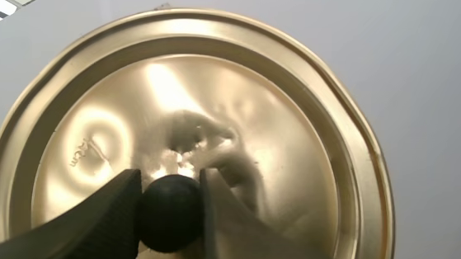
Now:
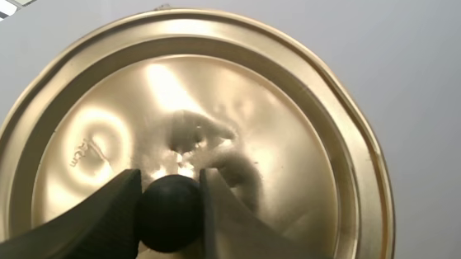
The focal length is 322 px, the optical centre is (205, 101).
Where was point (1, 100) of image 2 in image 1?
[0, 99]
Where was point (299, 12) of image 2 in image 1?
[299, 12]
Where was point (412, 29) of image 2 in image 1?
[413, 28]
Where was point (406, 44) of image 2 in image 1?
[406, 43]
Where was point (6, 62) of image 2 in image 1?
[5, 61]
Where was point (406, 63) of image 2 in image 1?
[406, 63]
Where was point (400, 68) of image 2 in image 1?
[400, 67]
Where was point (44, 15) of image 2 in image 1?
[44, 14]
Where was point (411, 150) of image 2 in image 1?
[412, 150]
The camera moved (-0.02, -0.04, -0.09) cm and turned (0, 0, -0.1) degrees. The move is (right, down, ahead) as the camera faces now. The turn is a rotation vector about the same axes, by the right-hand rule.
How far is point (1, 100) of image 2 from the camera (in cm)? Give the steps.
In image 1: (0, 99)
Lens distortion: small
With the camera's turn undone = (0, 99) rotated by (0, 0, 0.1) degrees = (0, 99)
Parallax in x = 0 − 1 = -1 px, too small to triangulate
Estimated depth ≈ 32.9 cm
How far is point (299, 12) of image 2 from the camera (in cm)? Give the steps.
In image 1: (299, 12)
Lens distortion: small
With the camera's turn undone = (299, 12) rotated by (0, 0, 0.1) degrees = (299, 12)
Parallax in x = 299 − 299 = 0 px, too small to triangulate
Estimated depth ≈ 35.5 cm
